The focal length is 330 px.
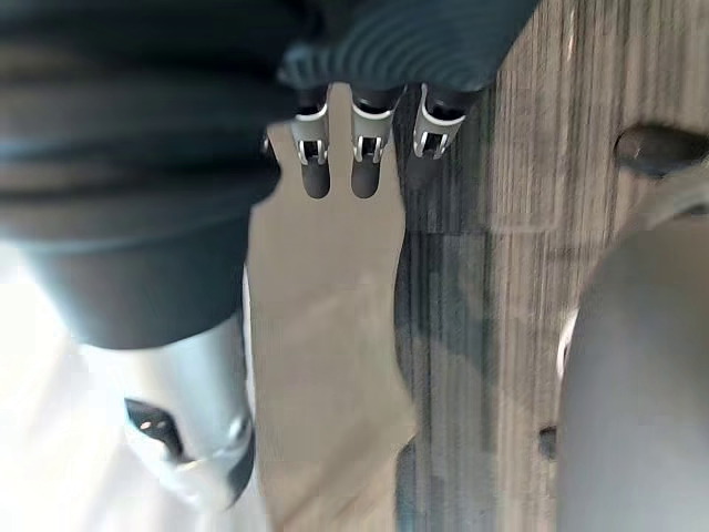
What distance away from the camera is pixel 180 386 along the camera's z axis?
7.1 cm

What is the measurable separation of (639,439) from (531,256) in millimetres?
544

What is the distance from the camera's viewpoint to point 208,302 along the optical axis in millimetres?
70

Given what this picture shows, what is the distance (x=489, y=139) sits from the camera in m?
0.617

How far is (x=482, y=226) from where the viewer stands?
2.150 feet

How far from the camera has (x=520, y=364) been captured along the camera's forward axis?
69.5 centimetres

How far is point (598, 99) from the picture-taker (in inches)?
20.83

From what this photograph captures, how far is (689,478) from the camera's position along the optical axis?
0.420 feet

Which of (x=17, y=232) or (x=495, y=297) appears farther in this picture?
(x=495, y=297)

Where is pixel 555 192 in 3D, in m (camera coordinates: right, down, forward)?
(0.367, -0.152, 0.585)

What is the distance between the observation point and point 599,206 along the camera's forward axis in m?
0.561

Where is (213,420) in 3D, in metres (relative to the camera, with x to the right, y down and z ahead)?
(-0.032, 0.034, 0.080)

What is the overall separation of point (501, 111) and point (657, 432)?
0.598m

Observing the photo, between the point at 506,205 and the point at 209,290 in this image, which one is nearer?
the point at 209,290

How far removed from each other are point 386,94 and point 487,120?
60.8 centimetres

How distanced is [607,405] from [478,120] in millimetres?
586

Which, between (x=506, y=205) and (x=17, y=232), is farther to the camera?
(x=506, y=205)

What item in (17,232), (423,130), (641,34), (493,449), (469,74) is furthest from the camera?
(493,449)

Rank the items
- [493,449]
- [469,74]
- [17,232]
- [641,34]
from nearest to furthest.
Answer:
[17,232]
[469,74]
[641,34]
[493,449]

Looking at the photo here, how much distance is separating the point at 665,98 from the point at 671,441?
0.599 metres

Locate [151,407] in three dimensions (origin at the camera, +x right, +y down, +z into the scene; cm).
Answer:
(-4.1, 2.7, 7.0)

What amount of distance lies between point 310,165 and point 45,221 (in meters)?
0.120

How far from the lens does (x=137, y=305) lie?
0.060m
